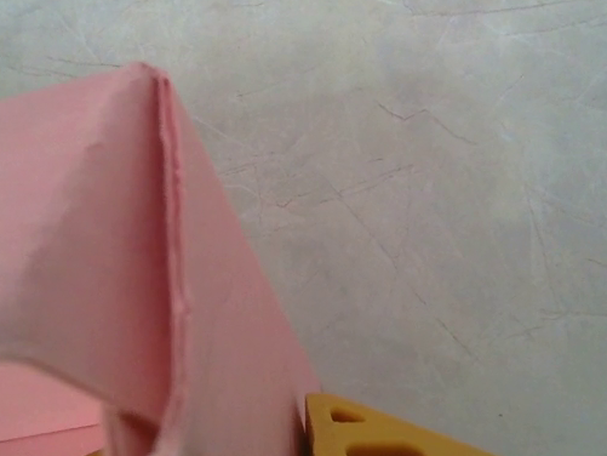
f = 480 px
[INFO] point column 423, row 63 z-depth (cm): 15.6
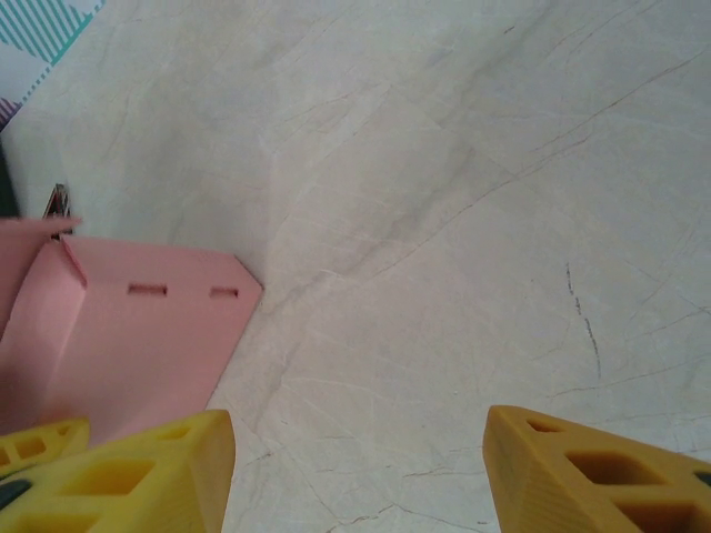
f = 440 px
[INFO] point column 499, row 495 z-depth (cm): 8.6
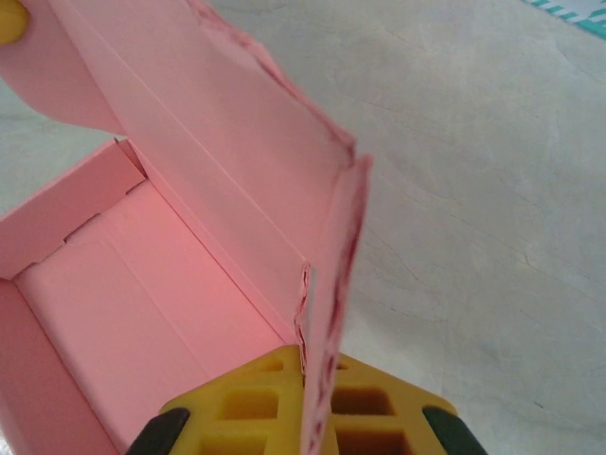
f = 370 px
[INFO] point column 220, row 369 z-depth (cm): 19.9
